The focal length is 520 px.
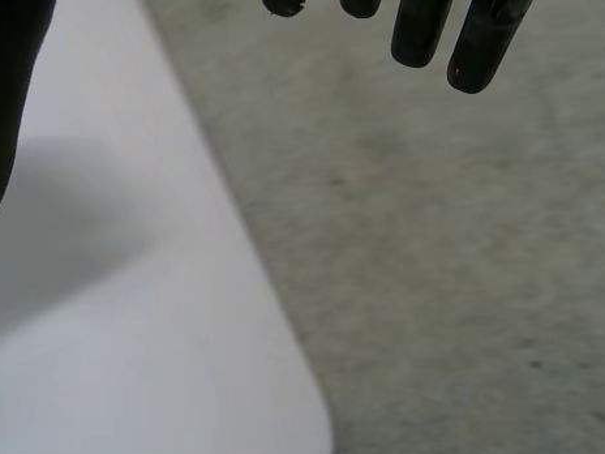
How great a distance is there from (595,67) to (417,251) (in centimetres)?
23.9

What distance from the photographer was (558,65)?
18.90 inches

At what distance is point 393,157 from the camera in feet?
1.777

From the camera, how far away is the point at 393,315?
1.938 feet

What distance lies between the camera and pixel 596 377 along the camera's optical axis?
554 millimetres

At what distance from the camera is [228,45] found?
548 mm

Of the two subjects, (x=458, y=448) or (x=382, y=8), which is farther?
(x=458, y=448)

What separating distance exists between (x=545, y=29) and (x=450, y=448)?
46.2 cm

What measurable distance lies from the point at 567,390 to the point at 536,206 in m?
0.201

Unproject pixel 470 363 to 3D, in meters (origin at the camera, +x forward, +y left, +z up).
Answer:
(0.584, -0.181, -0.148)

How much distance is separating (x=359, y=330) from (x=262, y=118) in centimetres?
26.6

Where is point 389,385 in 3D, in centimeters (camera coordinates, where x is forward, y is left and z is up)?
(61.8, -10.0, -18.3)

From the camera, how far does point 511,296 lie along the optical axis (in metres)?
0.552

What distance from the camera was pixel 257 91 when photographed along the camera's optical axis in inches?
21.88

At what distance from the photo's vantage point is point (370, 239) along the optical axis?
1.878 feet

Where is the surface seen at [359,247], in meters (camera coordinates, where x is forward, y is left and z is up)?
(0.578, -0.062, -0.022)

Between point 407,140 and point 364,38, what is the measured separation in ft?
0.368

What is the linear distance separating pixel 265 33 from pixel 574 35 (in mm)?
295

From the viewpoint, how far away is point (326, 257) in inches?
23.27
